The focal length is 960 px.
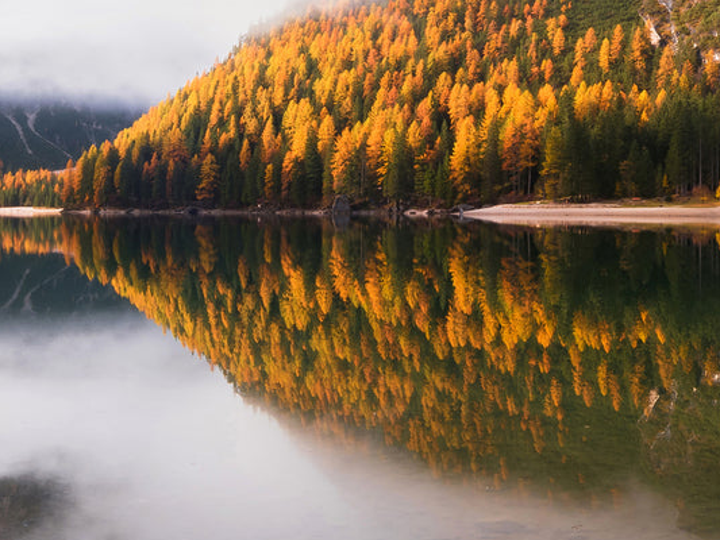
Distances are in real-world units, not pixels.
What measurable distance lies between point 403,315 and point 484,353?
24.4ft

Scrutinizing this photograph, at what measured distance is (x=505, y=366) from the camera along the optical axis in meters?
20.2

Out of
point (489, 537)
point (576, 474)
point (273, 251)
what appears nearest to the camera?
point (489, 537)

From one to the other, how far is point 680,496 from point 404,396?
718cm

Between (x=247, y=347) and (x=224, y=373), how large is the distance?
315 cm

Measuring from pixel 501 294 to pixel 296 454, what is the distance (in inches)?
803

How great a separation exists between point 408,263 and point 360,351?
92.7 feet

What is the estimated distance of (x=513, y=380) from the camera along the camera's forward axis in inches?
738

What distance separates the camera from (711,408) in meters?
15.6

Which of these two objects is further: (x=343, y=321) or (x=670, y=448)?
(x=343, y=321)

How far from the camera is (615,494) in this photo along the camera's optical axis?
38.1 feet

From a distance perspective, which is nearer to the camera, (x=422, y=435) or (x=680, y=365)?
(x=422, y=435)

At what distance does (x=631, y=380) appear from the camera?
1822 cm

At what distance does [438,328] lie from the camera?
26053mm

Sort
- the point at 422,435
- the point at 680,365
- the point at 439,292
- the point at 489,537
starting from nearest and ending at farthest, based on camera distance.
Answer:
the point at 489,537 → the point at 422,435 → the point at 680,365 → the point at 439,292

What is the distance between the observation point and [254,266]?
51.3 meters

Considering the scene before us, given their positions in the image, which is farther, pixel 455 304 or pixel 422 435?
pixel 455 304

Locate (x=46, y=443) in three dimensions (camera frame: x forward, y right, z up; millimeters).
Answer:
(15522, -4726, -2633)

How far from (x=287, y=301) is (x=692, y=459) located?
22000 millimetres

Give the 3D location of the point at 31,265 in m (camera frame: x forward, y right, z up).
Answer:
(55.72, -17.96, 0.33)

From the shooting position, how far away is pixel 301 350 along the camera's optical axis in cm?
2345

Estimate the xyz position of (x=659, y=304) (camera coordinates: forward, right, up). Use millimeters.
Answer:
(29774, 9502, -1113)

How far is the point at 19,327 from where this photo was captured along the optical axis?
2914 cm
